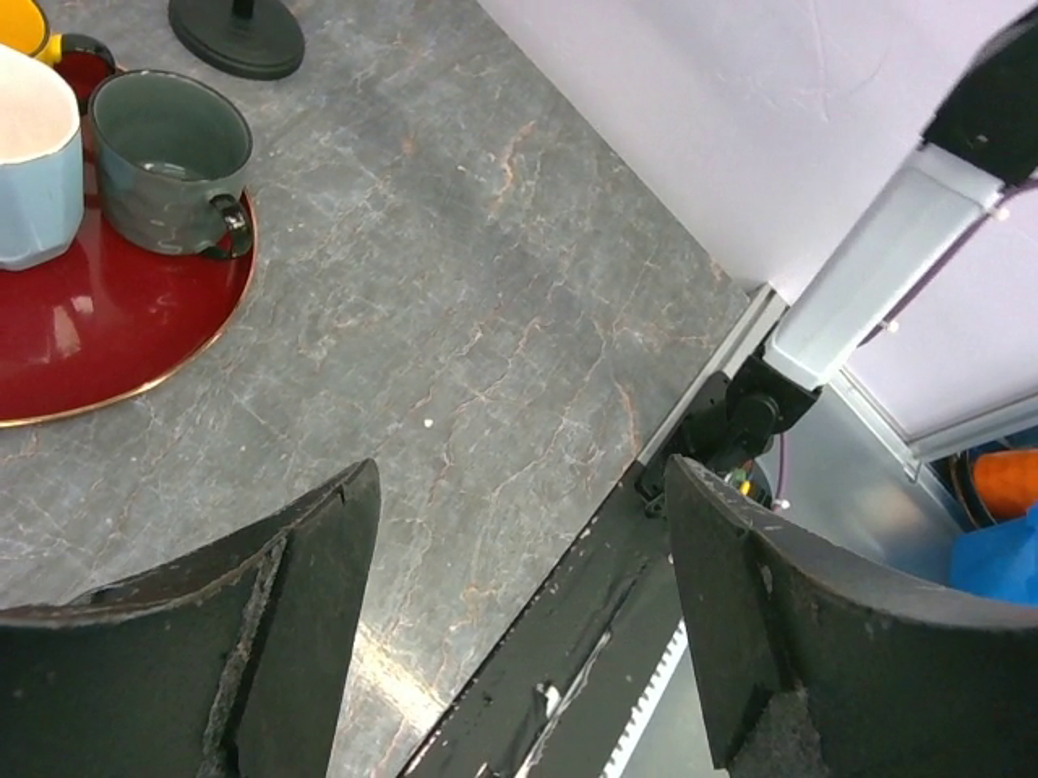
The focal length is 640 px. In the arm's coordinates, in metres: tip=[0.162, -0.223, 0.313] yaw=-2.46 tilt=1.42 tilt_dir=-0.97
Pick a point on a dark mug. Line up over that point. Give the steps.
Dark mug: pixel (171, 138)
Where the gripper would land: (290, 642)
Error right in the image: about -0.144 m
Error up in the image: about 0.305 m
Image right, in the arm's axes = (cos(yaw), sin(yaw)) = (cos(-2.46), sin(-2.46)) = (-0.777, -0.630)
Image up, in the arm's axes = (-sin(yaw), cos(yaw)) = (0.630, -0.777)
Move = error right * image right + error up * image up = -0.144 * (-0.777, -0.630) + 0.305 * (0.630, -0.777) = (0.304, -0.146) m
Target = tip + move = (0.162, -0.223) + (0.304, -0.146) = (0.466, -0.369) m
Length of the move = sqrt(0.304^2 + (-0.146)^2) = 0.337 m
Lined up before the move (within 0.02 m)? 0.337 >= 0.02, so no
